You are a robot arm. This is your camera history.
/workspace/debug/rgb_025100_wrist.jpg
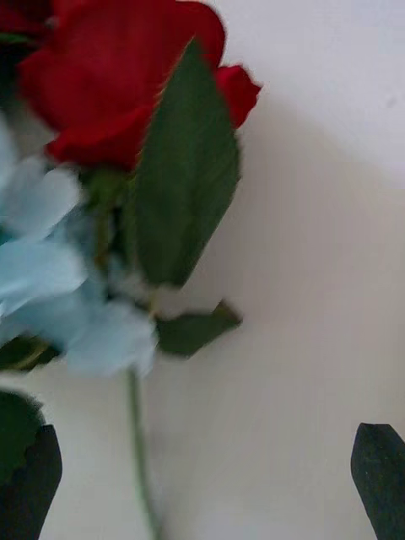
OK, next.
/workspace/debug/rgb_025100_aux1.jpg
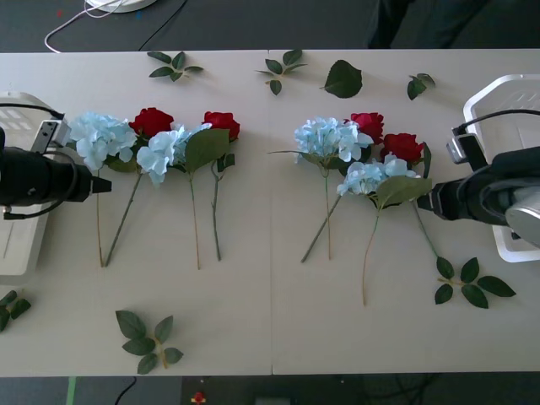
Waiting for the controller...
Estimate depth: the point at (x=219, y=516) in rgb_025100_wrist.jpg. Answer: 6.6 inches or so.
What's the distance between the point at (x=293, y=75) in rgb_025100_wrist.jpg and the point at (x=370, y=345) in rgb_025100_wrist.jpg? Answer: Approximately 5.6 inches.
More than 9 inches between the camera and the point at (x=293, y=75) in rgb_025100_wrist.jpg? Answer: no
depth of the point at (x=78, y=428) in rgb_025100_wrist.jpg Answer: Estimated at 6.6 inches.
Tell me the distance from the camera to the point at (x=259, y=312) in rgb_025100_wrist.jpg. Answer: I'd say 6.6 inches.
